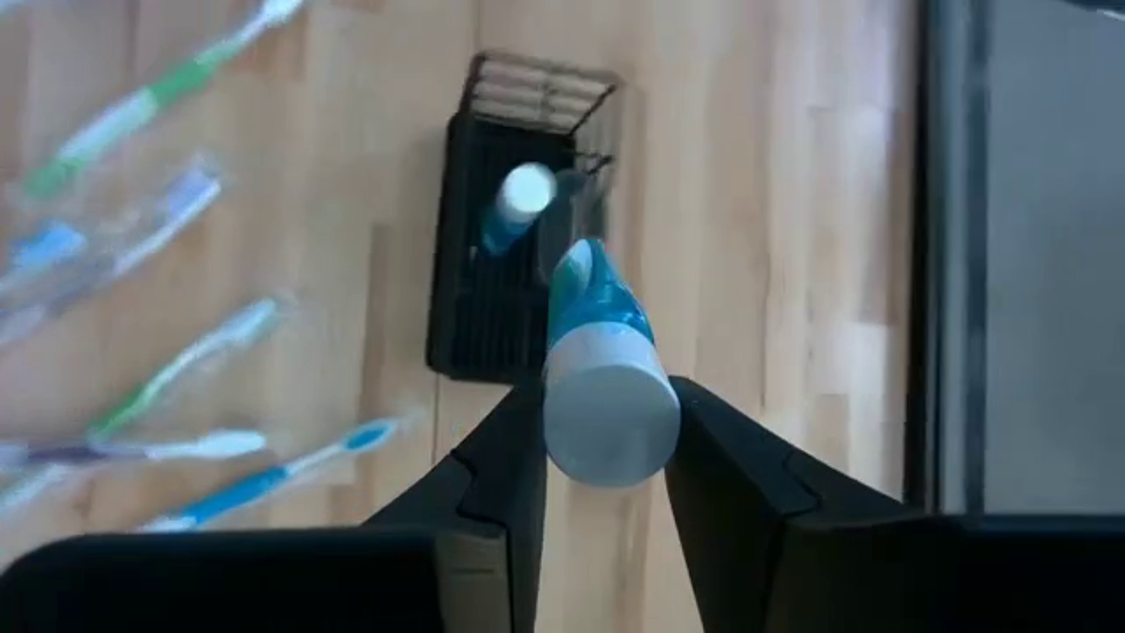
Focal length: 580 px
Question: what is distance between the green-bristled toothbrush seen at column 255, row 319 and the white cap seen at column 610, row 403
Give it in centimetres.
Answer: About 29.7 cm.

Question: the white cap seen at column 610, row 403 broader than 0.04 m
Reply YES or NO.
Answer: NO.

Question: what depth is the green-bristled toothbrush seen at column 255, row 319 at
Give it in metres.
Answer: I'd estimate 0.325 m.

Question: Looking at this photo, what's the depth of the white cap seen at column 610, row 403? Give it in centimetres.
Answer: Roughly 9.0 cm from the viewpoint.

